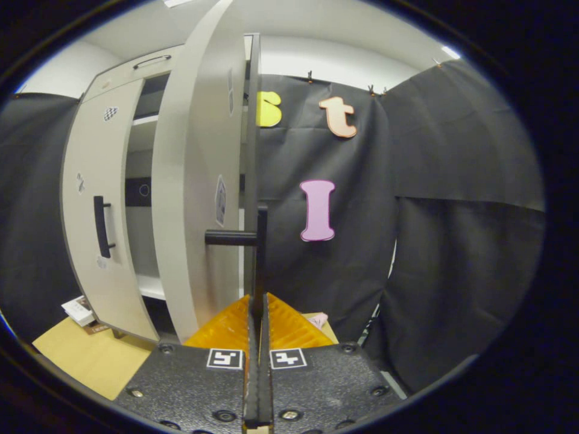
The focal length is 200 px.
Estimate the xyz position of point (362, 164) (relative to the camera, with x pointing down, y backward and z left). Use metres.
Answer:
(-0.302, -0.921, -0.388)

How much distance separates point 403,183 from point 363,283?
64.5 centimetres

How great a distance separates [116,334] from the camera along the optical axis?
0.355 metres

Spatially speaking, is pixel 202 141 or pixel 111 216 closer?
pixel 202 141

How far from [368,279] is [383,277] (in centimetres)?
10.1

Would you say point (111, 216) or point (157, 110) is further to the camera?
point (157, 110)

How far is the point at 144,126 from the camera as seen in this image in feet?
0.970

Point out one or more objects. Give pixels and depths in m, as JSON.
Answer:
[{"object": "door", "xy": [197, 193], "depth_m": 0.093}]

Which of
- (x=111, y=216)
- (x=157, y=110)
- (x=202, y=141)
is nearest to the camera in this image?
(x=202, y=141)

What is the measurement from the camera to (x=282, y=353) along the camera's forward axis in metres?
0.061

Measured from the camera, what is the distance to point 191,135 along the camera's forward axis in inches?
2.96

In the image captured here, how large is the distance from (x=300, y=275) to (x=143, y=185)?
2.788 ft

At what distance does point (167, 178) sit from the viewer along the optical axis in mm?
70

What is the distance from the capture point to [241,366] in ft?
0.163

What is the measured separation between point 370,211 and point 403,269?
0.407m

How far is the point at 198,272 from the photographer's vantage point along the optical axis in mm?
95

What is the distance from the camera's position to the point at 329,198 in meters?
0.896

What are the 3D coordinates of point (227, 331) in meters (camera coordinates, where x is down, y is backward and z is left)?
(0.069, -0.082, 0.030)
